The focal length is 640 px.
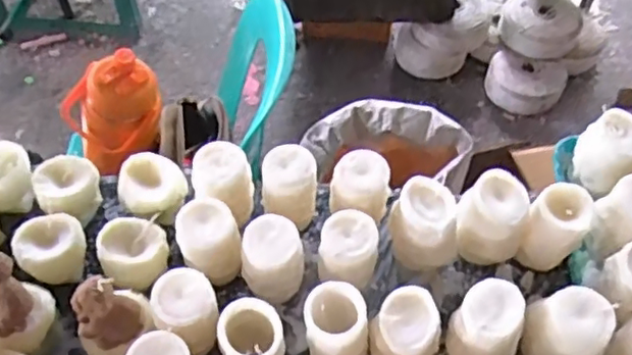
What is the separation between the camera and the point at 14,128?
67.77 inches

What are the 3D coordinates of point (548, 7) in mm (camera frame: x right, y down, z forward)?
(629, -458, 1738)

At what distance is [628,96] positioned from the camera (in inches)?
65.84

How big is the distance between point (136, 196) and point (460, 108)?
1.24 m

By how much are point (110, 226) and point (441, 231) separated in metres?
0.35

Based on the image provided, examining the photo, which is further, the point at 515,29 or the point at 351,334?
the point at 515,29

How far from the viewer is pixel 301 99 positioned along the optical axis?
180.6cm

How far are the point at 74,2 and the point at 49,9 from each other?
0.09 metres

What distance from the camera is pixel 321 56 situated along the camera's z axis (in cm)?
186.6

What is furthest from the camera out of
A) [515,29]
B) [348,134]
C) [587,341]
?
[515,29]

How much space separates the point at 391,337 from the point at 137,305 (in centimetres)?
25.3

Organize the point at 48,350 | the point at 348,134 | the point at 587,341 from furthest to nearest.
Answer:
the point at 348,134
the point at 48,350
the point at 587,341

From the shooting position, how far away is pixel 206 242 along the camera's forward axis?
0.65 m

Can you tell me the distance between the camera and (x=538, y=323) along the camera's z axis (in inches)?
25.32

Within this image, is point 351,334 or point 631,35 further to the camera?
point 631,35

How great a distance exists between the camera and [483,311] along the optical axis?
0.61 metres

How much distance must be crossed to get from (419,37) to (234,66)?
31.64 inches

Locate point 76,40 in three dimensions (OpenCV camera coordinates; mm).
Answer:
(-718, -412, 1933)

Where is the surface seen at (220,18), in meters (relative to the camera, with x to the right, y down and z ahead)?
(-0.289, -0.481, 1.954)

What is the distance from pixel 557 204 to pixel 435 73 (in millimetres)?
1188

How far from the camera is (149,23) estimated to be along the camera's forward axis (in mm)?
1940

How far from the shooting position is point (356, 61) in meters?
1.86

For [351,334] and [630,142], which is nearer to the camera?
[351,334]
